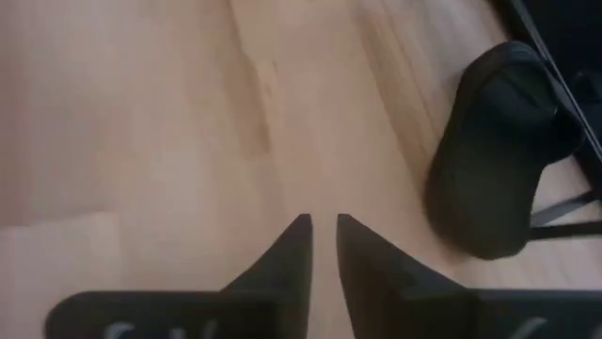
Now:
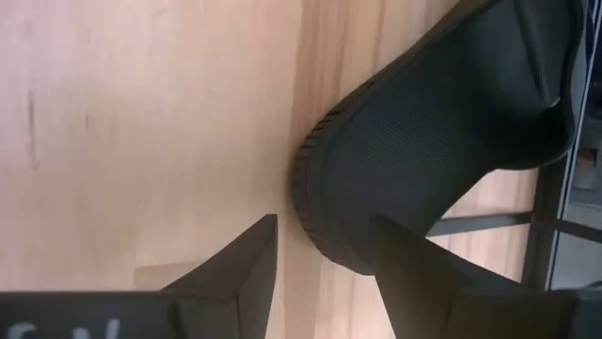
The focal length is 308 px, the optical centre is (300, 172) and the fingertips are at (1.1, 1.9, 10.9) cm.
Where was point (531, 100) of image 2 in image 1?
[539, 115]
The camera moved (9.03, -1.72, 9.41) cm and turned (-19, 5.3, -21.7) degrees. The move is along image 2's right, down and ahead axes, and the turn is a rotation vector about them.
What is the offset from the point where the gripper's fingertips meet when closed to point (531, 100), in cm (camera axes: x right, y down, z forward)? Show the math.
Match in image 1: (539, 115)
Lens distortion: too large to triangulate
Depth by eye ≈ 22.5 cm
Right of the camera ≈ 17.2 cm
Down from the camera ≈ -5.3 cm
From the fingertips = (right, down, depth) - fingertips = (17.2, -5.3, 22.5) - (1.1, 1.9, 10.9) = (16.1, -7.2, 11.6) cm
Between the fingers? no
